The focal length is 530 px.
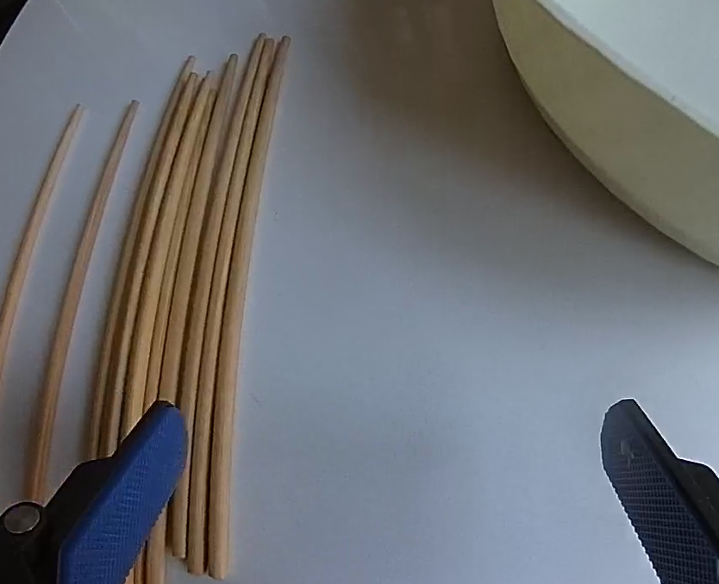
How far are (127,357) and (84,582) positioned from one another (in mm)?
134

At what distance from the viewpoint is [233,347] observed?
0.188 meters

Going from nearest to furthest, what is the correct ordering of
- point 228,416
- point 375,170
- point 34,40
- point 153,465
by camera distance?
point 153,465 < point 228,416 < point 375,170 < point 34,40

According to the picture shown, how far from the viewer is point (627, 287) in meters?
0.170

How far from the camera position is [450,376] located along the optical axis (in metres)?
0.172

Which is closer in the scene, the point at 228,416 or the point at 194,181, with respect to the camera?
the point at 228,416

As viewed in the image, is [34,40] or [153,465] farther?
[34,40]

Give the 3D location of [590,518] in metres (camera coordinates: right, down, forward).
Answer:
(0.072, 0.072, 0.145)

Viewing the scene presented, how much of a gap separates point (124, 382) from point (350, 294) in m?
0.093

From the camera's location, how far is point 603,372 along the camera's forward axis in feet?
0.529

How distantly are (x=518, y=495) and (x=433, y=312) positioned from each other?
0.225ft

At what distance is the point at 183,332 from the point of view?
0.635ft

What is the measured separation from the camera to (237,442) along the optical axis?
0.582 ft

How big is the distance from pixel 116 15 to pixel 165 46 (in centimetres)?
7.7

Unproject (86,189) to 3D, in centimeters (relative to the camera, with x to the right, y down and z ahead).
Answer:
(-13.8, -5.0, 23.8)

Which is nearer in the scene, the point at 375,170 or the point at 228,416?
the point at 228,416

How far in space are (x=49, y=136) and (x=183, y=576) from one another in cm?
24.5

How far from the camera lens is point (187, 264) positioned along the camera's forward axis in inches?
8.04

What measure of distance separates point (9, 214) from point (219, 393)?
6.98 inches

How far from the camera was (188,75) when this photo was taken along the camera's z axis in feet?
0.823

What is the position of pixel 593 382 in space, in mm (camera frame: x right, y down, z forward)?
(77, 30, 161)

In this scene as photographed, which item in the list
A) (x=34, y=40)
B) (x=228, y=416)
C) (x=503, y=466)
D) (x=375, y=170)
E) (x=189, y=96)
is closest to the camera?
(x=503, y=466)

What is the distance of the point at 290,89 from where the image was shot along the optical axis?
23.3 centimetres
